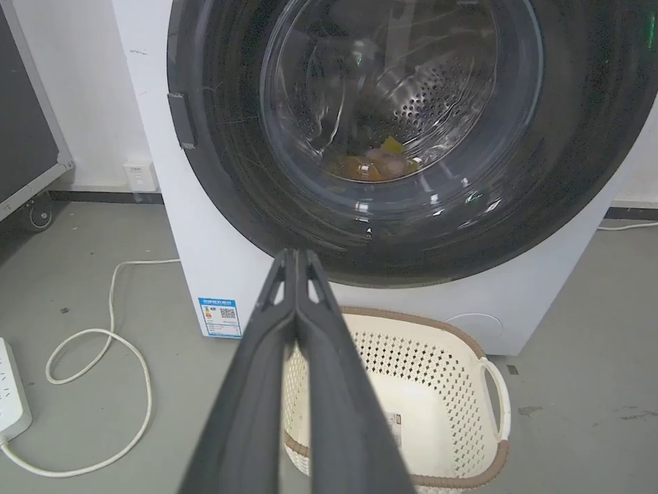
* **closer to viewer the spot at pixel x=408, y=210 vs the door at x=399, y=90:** door at x=399, y=90
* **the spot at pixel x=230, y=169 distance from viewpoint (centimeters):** 40.2
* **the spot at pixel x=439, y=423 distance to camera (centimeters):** 57.6
